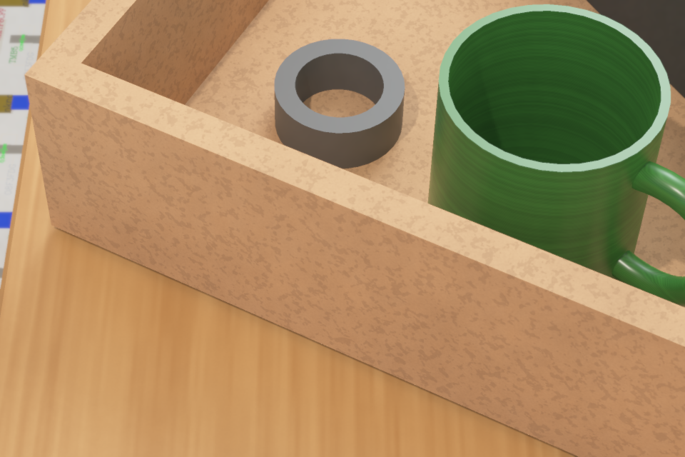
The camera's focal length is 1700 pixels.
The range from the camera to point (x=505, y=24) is 55.2 centimeters.
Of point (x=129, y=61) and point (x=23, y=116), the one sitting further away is point (x=23, y=116).
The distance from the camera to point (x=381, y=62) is 61.9 centimeters.
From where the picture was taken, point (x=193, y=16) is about 60.8 centimeters away.
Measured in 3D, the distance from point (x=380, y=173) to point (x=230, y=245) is 8.2 centimeters.
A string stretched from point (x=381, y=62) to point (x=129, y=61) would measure 9.7 centimeters.
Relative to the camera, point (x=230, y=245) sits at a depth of 55.1 centimeters.
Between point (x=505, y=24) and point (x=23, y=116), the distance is 132.6 centimeters.
